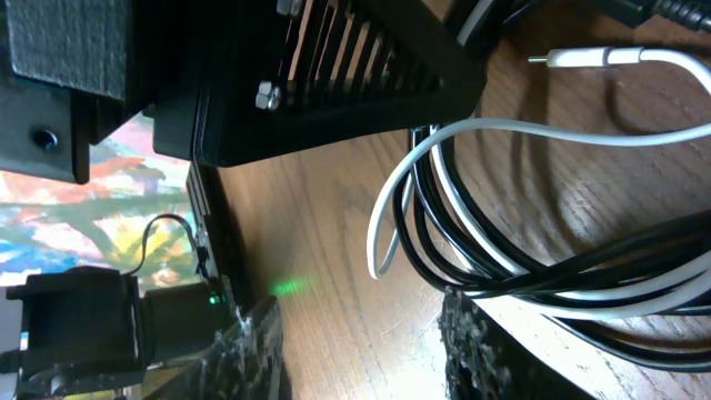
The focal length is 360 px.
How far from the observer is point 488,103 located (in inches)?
5.71

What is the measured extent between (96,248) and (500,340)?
1.21 metres

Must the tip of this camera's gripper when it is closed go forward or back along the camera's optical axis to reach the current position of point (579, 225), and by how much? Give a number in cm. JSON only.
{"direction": "forward", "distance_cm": 2.4}

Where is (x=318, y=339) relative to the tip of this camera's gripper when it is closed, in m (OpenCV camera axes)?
(-0.023, 0.064, 0.158)

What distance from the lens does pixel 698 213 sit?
3.71 inches

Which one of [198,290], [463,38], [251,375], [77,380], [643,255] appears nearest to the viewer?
[251,375]

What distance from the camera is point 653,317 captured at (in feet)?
0.34

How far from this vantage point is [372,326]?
20.4 centimetres

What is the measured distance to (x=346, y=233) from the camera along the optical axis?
0.22m

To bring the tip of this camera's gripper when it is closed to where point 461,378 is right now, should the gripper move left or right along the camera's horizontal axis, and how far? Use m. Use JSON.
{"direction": "right", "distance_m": 0.025}

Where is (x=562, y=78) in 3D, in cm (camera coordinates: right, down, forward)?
(7.2, -4.1, 12.2)

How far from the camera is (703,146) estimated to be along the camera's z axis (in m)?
0.10

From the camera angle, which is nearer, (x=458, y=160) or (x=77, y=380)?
(x=458, y=160)

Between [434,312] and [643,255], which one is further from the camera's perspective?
[434,312]

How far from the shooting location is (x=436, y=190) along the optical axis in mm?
144

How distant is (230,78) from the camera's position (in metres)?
0.07

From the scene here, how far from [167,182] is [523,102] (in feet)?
3.23

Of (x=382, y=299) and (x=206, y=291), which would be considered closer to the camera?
(x=382, y=299)

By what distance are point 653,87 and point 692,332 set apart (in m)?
0.07

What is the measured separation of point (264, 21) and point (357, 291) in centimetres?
17.2

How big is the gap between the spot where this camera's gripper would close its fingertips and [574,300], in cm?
7.1

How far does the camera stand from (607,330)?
0.11 meters

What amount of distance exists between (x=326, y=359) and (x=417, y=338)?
9.3 centimetres

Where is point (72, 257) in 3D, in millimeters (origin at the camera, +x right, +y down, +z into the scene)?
(-782, 165, 999)

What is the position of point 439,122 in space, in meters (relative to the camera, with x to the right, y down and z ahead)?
(0.025, -0.021, 0.102)

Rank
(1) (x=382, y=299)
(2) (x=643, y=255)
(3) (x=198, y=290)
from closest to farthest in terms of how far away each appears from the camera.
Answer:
(2) (x=643, y=255)
(1) (x=382, y=299)
(3) (x=198, y=290)

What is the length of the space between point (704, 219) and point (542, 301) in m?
0.05
